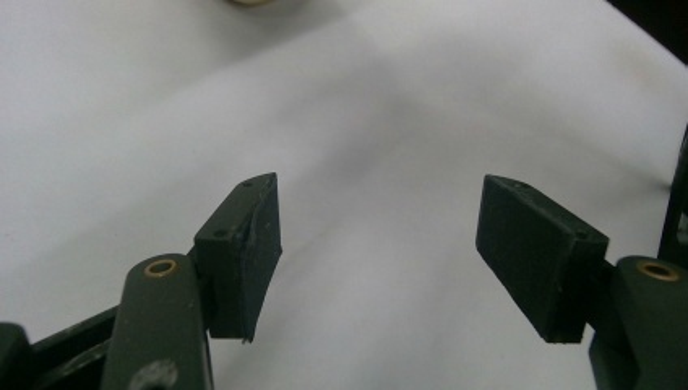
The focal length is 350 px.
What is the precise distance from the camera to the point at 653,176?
281mm

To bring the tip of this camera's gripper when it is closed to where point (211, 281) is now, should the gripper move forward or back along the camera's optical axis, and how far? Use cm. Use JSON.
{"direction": "back", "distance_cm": 4.0}

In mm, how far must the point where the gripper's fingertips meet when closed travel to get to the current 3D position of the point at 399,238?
71

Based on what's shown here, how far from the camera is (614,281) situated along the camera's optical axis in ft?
0.216

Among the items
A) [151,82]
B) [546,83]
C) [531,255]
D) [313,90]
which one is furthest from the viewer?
[546,83]

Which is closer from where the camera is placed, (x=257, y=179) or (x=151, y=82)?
(x=257, y=179)

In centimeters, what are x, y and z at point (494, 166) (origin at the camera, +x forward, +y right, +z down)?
(22.4, 9.6, -1.8)

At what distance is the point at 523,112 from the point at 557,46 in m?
0.117

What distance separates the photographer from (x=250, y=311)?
0.254 feet

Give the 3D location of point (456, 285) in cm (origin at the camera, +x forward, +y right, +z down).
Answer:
(17.6, 5.6, 4.5)

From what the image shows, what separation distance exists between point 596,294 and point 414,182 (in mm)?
128

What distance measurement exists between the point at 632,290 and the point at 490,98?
0.221 m

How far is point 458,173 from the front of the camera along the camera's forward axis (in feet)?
0.693

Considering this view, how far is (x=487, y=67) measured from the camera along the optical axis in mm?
272

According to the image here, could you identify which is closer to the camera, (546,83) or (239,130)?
(239,130)

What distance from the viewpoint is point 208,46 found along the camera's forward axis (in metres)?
0.191

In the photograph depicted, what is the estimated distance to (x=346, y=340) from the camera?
146 mm

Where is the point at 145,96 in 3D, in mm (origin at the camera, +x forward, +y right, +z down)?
(165, -94, -47)

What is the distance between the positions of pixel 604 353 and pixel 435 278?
0.109 meters

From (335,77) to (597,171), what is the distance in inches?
8.15

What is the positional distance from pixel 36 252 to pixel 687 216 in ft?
1.322

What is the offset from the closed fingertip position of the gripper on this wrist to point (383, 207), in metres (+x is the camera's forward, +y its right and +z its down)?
(0.070, 0.011, 0.004)

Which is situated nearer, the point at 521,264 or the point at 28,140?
the point at 521,264

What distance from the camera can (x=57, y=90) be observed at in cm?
15.3

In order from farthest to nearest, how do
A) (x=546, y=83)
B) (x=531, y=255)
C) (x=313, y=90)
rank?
(x=546, y=83) → (x=313, y=90) → (x=531, y=255)

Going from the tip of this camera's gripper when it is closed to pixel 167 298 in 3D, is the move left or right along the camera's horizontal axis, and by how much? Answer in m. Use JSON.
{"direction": "left", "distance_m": 0.040}

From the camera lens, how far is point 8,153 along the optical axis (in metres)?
0.136
